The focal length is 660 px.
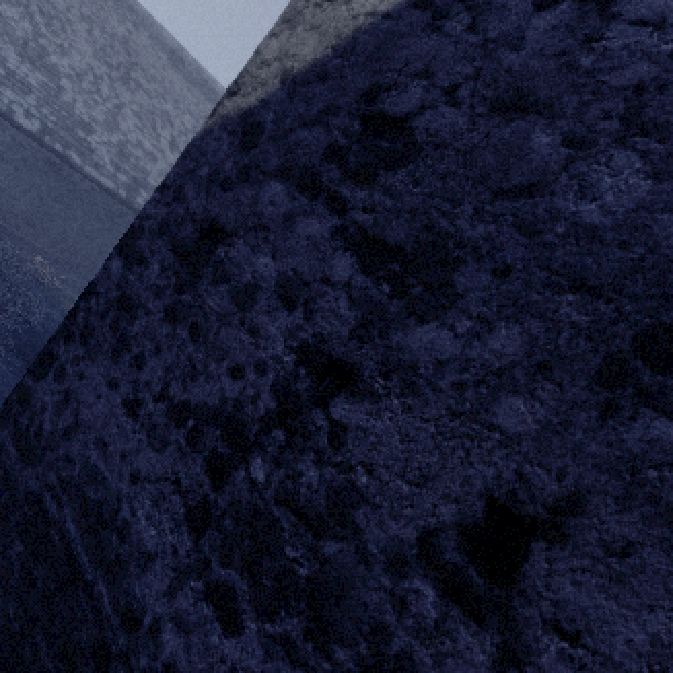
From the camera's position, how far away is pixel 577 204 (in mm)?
2201

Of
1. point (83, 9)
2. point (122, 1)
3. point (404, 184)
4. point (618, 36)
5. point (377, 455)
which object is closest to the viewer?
point (377, 455)

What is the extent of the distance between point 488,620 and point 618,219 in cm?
127

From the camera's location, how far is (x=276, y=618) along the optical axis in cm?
215

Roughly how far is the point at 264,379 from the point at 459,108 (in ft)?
4.43

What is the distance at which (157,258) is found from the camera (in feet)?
12.3

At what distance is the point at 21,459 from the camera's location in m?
3.68

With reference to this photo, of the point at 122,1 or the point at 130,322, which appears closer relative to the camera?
the point at 130,322

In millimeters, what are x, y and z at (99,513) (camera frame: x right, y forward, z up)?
(-1113, 3012, -840)

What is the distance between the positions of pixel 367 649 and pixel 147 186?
24305mm

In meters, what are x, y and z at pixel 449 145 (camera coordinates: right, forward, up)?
(0.45, 2.70, 0.74)

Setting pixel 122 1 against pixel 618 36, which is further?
pixel 122 1

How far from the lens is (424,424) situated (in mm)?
2155

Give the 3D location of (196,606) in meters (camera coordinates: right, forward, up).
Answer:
(-0.53, 2.39, -1.02)

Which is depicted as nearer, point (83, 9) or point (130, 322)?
point (130, 322)

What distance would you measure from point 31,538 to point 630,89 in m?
3.28

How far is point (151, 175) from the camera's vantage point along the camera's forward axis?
24708mm

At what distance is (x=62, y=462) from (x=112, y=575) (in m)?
0.88

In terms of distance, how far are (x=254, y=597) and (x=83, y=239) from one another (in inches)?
904

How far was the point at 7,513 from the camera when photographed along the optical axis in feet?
11.5

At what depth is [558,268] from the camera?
6.99ft

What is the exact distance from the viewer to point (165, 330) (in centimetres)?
336

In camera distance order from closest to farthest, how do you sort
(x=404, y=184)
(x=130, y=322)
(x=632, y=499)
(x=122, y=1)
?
(x=632, y=499) → (x=404, y=184) → (x=130, y=322) → (x=122, y=1)
